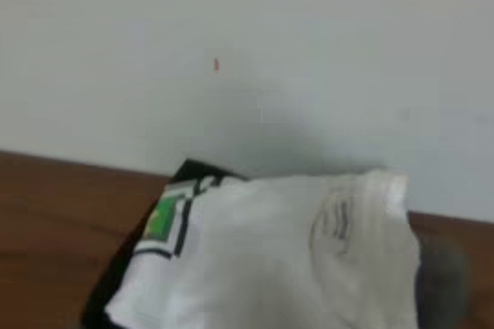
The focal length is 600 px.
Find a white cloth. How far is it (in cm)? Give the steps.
Position in the image: (269, 285)
Endpoints: (110, 301), (413, 286)
Apparent size = √((413 − 110)² + (301 − 286)²) = 303 px
Real size ≈ 21.8 cm
Depth = focal length × real size / apparent size = 600 × 21.8 / 303 = 43.2 cm
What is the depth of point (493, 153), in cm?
55.8
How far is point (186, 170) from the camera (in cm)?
57.9
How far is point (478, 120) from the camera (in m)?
0.53
